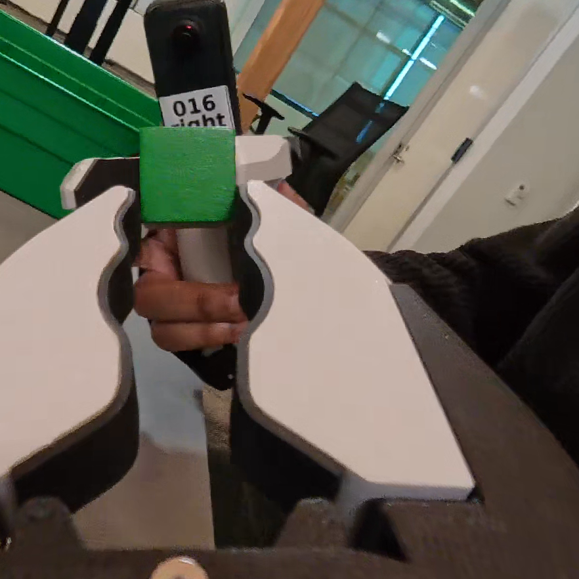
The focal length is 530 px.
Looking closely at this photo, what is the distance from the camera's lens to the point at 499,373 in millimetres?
373

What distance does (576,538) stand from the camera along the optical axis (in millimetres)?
68

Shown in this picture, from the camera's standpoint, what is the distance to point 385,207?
3982 mm

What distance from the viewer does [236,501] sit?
1.010 ft

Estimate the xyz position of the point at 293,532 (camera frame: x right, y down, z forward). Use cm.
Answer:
(-0.1, 2.6, 6.2)

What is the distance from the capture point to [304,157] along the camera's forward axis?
2.306m

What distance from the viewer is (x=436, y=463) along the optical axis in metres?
0.072

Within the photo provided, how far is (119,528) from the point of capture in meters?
0.223

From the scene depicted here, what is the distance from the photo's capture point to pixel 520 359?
1.193ft

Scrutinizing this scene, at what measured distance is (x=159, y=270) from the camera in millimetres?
257

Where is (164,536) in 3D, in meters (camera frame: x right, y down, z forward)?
(-0.057, 0.105, 0.236)

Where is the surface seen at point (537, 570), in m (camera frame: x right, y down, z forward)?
(0.024, 0.028, 0.064)
